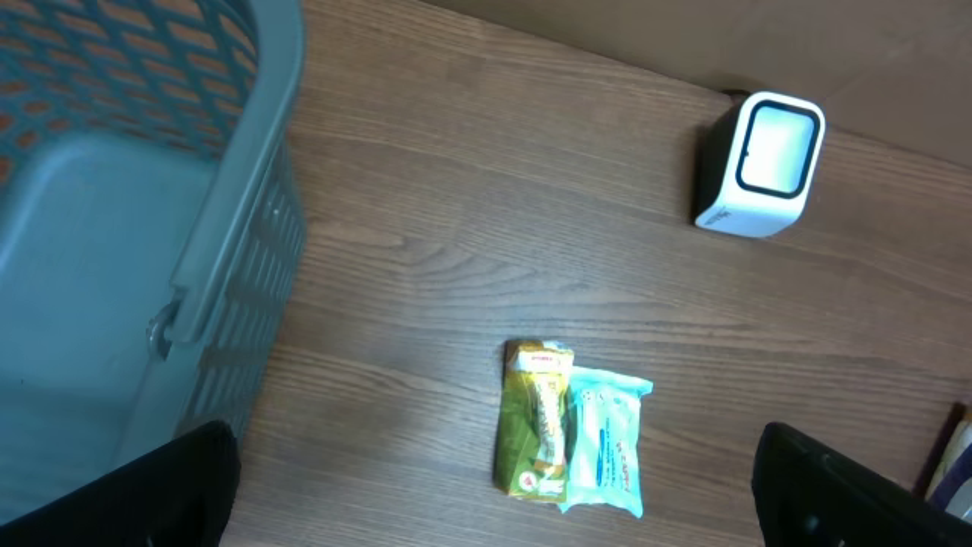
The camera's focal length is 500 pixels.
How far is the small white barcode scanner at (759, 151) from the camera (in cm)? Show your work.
Actual size ≈ 13.6 cm
Endpoints: (739, 234), (774, 94)
Size in the image = √((774 - 739)² + (234 - 94)²) = 144 px
Depth = focal length · actual size / size in the image = 500 · 13.6 / 144 = 47.2 cm
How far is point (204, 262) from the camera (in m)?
0.176
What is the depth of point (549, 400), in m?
0.417
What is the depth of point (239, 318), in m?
0.292
